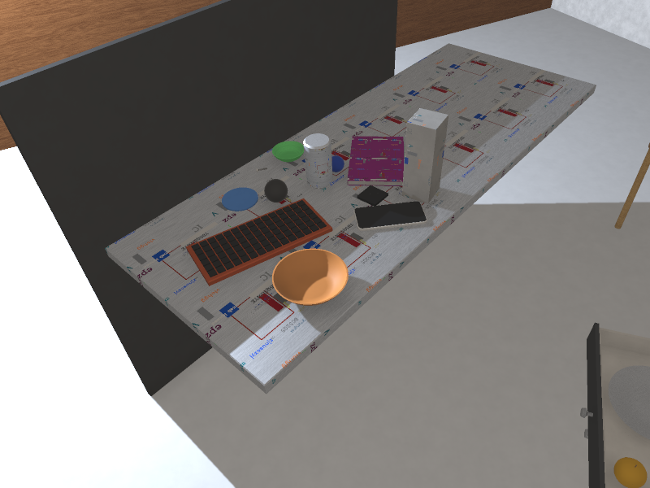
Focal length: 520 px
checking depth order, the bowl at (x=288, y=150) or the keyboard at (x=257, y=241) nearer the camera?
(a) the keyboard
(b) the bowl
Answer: a
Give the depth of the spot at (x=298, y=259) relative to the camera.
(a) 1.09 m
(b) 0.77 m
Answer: a
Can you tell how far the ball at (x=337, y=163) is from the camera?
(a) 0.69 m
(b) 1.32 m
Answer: b
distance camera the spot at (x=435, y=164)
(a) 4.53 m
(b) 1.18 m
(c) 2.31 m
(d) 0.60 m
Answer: b
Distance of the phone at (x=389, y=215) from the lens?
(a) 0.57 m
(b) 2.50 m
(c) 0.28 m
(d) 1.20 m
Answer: d
